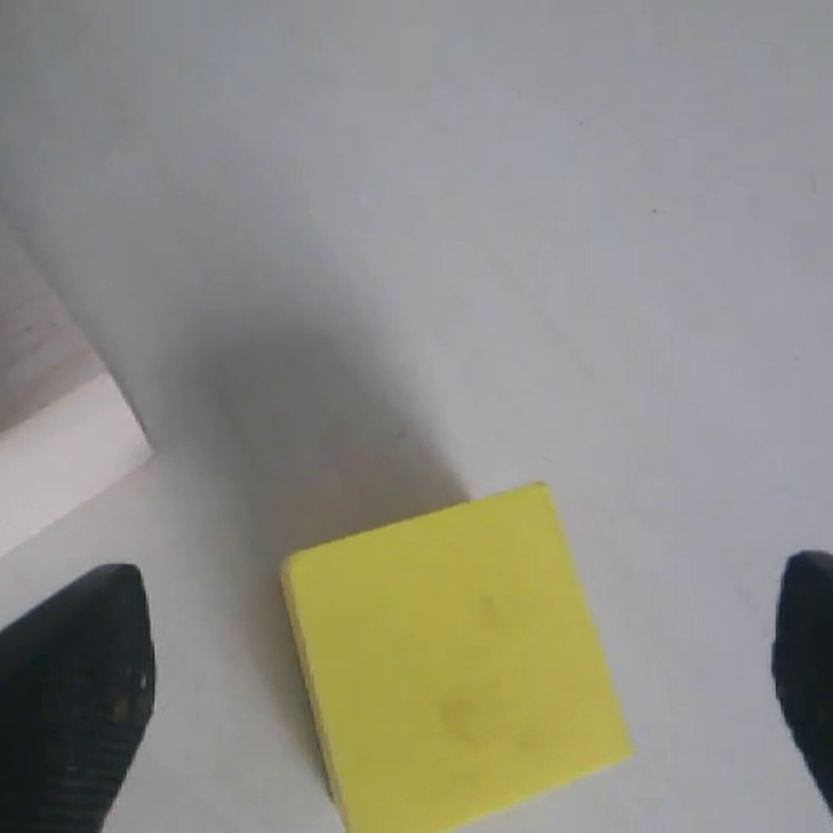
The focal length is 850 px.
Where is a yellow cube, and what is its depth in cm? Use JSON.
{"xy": [459, 677], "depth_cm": 17.6}
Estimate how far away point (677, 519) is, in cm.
26.2
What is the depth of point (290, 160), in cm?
27.0
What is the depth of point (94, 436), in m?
0.187
